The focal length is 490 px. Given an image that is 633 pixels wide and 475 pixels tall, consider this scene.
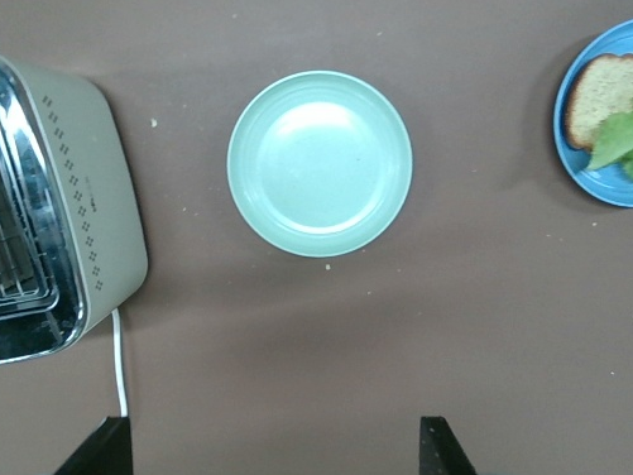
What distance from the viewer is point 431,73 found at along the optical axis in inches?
21.09

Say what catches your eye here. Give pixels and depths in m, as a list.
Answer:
- toaster (91, 212): 0.426 m
- blue plate (620, 190): 0.550 m

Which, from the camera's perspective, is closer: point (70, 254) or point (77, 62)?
point (70, 254)

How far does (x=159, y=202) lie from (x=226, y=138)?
0.107m

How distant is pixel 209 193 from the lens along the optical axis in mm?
555

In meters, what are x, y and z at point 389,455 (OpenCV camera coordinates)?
(0.093, 0.278, 0.621)

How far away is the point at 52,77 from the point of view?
1.392ft

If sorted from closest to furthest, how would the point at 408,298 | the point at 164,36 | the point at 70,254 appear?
the point at 70,254 → the point at 164,36 → the point at 408,298

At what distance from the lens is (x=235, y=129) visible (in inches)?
20.47

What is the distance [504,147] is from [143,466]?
591 millimetres

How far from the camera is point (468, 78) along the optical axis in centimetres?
53.7

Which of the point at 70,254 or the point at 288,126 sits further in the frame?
the point at 288,126

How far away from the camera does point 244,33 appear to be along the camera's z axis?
524 millimetres

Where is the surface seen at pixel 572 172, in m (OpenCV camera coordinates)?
(0.280, -0.071, 0.537)

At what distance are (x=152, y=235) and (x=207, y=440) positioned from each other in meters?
0.269

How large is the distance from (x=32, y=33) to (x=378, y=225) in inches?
16.87

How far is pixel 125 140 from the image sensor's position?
1.779 ft

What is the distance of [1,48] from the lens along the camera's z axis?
521 mm
